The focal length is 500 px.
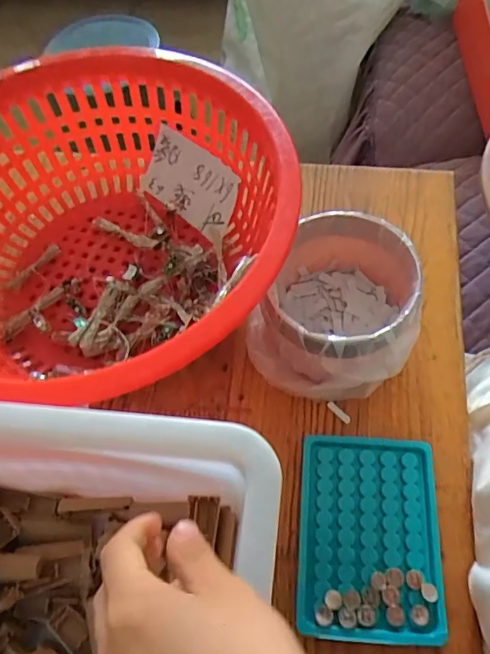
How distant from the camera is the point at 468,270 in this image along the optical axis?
1.869 ft

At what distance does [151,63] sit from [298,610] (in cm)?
44.9

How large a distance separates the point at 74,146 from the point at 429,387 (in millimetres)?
401

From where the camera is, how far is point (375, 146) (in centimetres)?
73.5

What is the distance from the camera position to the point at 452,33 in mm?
757

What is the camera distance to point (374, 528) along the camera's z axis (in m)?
0.343

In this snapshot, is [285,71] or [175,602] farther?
[285,71]

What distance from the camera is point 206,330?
313 millimetres

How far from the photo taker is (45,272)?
475mm

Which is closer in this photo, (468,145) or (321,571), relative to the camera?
(321,571)

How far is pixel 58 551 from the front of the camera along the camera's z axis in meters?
0.337

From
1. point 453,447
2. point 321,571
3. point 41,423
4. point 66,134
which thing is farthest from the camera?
point 66,134

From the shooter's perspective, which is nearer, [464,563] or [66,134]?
[464,563]

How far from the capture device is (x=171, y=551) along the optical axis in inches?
8.65

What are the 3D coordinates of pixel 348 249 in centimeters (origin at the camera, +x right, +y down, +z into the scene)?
(8.8, -6.5, 41.9)

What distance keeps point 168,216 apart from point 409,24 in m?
0.562

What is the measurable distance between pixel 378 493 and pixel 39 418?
0.236 meters

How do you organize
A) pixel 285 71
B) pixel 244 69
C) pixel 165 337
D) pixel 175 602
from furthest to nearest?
1. pixel 244 69
2. pixel 285 71
3. pixel 165 337
4. pixel 175 602

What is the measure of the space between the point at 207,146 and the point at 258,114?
0.090 m

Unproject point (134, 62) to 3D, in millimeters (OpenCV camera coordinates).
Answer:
(-96, -230, 447)

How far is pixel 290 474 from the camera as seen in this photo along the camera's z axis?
0.377 m

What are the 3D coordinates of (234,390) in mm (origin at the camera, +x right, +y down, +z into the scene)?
(-8, 53, 411)

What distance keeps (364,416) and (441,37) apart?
0.651m
